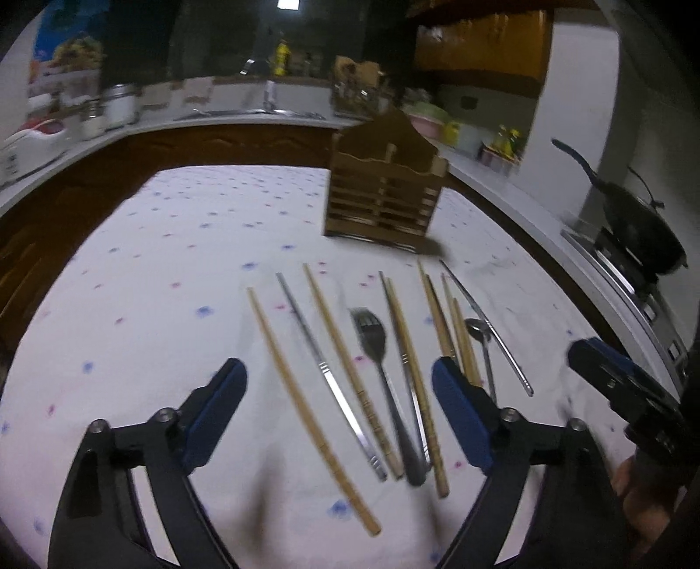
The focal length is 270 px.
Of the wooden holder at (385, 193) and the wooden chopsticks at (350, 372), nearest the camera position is the wooden chopsticks.
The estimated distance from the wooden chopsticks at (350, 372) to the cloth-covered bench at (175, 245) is 263mm.
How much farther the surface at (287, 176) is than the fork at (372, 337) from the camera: 298mm.
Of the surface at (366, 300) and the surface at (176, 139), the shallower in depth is the surface at (366, 300).
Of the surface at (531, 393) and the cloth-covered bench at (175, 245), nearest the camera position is the surface at (531, 393).
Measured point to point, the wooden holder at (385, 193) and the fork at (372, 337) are 186mm apart.
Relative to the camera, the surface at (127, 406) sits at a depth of 141mm.
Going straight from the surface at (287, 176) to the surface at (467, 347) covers 479mm.
